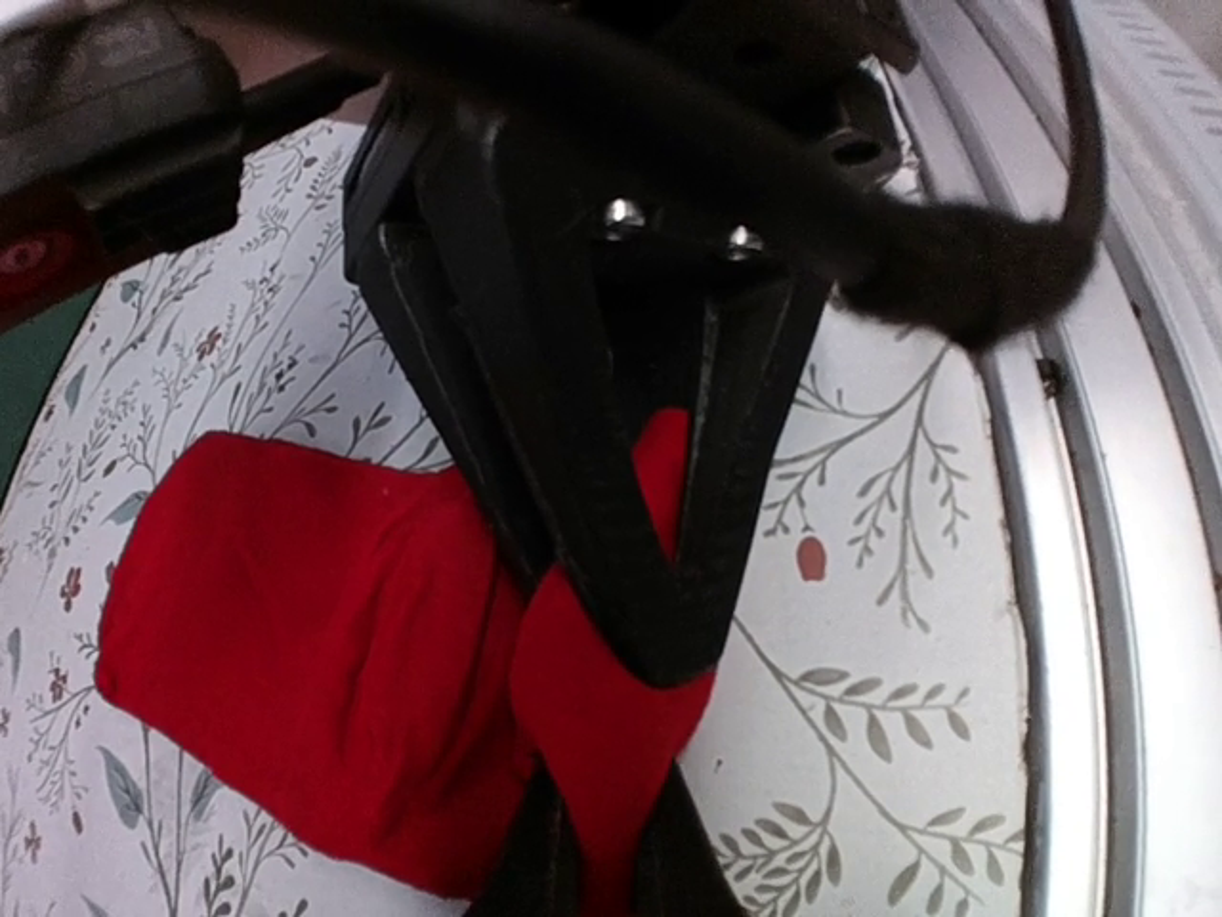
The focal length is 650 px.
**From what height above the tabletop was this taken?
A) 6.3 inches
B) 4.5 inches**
B

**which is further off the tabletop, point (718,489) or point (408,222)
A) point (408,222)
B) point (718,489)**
A

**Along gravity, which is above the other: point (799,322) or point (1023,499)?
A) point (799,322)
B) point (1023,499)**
A

